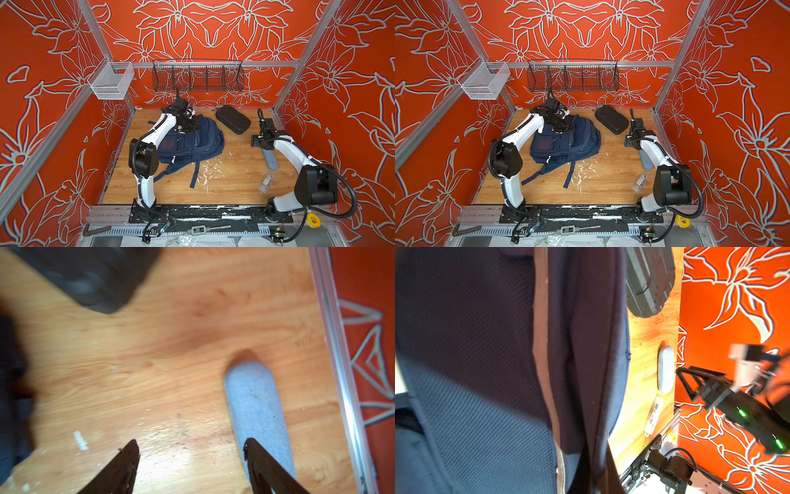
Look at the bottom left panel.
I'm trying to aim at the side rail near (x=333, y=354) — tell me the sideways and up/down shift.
right: 0.22 metres, up: 0.01 metres

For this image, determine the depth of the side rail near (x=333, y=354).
about 0.21 metres

